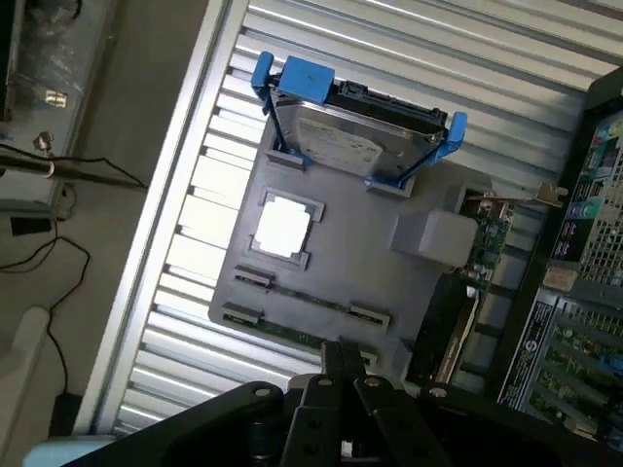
the hard drive at (336,147) or the gray holder at (342,263) nearer camera: hard drive
distance to point (121,84) minus distance to the computer case at (585,321) (centimetres): 93.8
true distance the hard drive at (336,147) to the gray holder at (342,263) (centimetres): 12.1
the ram at (286,334) observed depth (centimetres): 34.4
depth of point (371,394) (centimetres): 10.2
point (231,42) observed depth (centimetres): 36.3
measured depth of point (414,37) (centimetres): 36.3
